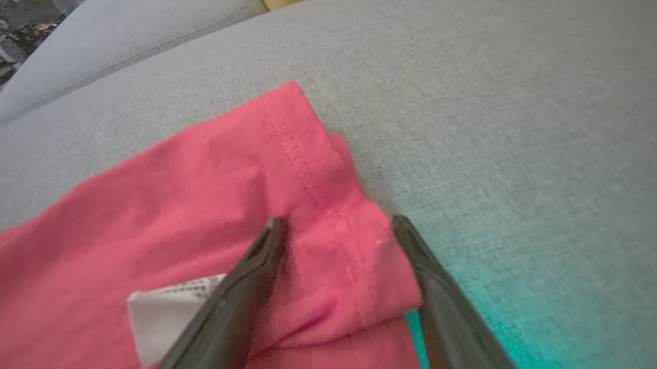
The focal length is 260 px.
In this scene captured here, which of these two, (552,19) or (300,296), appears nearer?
(300,296)

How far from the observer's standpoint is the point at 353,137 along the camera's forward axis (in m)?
0.130

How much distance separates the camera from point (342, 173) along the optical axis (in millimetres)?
99

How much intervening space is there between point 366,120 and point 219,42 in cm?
18.8

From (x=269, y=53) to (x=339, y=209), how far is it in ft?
0.518

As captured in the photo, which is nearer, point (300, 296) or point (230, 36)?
point (300, 296)

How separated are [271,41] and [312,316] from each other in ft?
0.693

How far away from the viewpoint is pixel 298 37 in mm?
211

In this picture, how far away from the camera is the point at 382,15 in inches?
8.20

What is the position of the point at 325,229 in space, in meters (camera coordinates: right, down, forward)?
(-0.001, 0.016, 0.093)

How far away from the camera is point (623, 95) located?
0.116 meters

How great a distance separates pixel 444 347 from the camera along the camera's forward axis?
5.8cm

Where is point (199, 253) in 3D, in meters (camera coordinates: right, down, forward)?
(-0.047, 0.026, 0.095)

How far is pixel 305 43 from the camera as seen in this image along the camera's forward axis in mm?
201

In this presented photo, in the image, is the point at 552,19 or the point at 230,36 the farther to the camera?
the point at 230,36

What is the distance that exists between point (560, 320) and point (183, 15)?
0.593 m

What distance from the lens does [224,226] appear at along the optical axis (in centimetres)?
9.7
